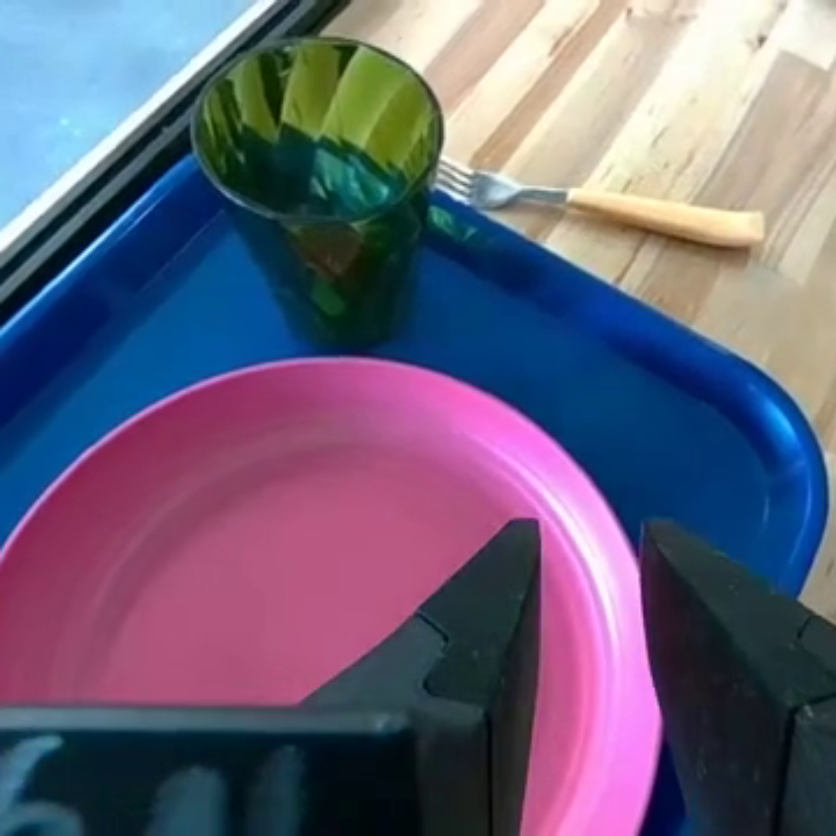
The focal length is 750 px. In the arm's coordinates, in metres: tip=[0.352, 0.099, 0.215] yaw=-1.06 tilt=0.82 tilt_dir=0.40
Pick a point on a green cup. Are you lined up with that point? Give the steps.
Green cup: pixel (321, 161)
Spot straight below the gripper: (496, 711)
Offset right in the image ≈ -0.087 m
Offset up in the image ≈ 0.224 m
Image right, in the arm's axes = (cos(yaw), sin(yaw)) = (cos(-1.06), sin(-1.06)) = (0.489, -0.872)
Image up, in the arm's axes = (-sin(yaw), cos(yaw)) = (0.872, 0.489)
Move = offset right × image right + offset up × image up = -0.087 × (0.489, -0.872) + 0.224 × (0.872, 0.489) = (0.153, 0.185) m
New position = tip + move = (0.352, 0.099) + (0.153, 0.185) = (0.505, 0.284) m
Distance to move = √(0.153² + 0.185²) = 0.240 m
Lined up (within 0.02 m)? 0.240 ≥ 0.02, so no
